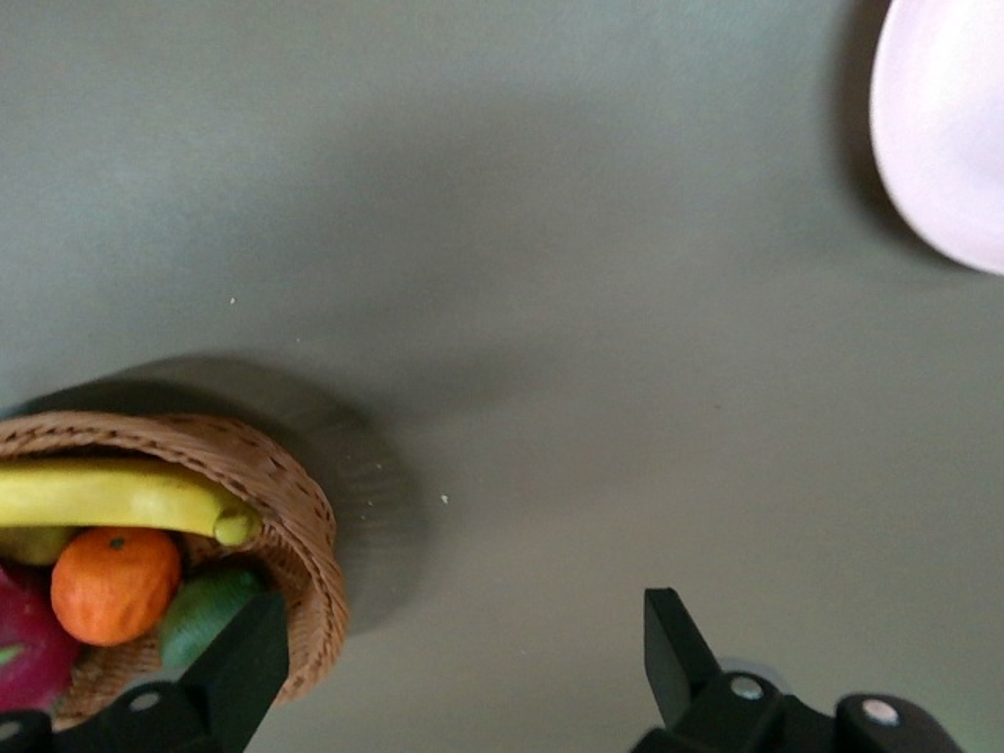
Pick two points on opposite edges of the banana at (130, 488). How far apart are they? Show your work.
Real span ≈ 3.7 cm
Edge pixels: (128, 524), (133, 460)
Apparent span = √((133 - 128)² + (524 - 460)²) = 64 px
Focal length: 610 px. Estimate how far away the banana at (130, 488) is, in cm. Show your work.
Depth = focal length · real span / apparent span = 610 · 3.7 / 64 = 35.3 cm
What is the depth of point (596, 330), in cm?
33.4
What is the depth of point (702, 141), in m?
0.286
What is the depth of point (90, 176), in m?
0.315
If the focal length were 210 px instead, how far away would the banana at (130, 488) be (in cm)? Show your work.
Depth = focal length · real span / apparent span = 210 · 3.7 / 64 = 12.1 cm
